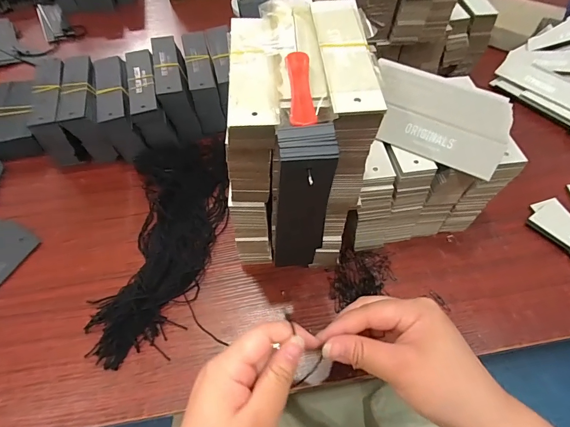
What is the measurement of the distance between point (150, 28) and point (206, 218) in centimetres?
47.0

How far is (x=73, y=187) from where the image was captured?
482 millimetres

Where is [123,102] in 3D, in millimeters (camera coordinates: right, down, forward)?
(-193, -133, 439)

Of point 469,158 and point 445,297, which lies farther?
point 445,297

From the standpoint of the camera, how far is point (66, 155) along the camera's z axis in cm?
47.2

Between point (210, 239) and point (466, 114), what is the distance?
0.938 feet

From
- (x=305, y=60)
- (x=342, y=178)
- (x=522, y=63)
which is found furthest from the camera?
(x=522, y=63)

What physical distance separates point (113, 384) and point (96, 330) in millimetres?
58

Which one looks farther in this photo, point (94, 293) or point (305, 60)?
point (94, 293)

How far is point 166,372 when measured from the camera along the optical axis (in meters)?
0.336

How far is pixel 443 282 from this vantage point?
1.247 ft

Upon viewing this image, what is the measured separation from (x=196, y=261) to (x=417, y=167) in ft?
0.801

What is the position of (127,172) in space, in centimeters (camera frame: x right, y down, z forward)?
(-20.6, -5.3, 48.1)

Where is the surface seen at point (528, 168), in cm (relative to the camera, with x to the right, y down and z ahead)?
(30.9, -5.8, 46.5)

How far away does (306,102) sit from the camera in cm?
22.3

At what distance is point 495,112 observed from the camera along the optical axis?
12.80 inches

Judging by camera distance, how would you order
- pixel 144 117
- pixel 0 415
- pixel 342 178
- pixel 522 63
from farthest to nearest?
pixel 522 63, pixel 144 117, pixel 0 415, pixel 342 178

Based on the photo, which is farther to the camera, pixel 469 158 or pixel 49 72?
pixel 49 72

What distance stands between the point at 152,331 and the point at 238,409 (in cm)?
16.5

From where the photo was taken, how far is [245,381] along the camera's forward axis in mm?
238

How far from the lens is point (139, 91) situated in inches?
17.73

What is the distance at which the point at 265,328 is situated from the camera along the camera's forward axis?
0.251 metres

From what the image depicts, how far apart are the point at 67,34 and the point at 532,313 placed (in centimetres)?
81.2
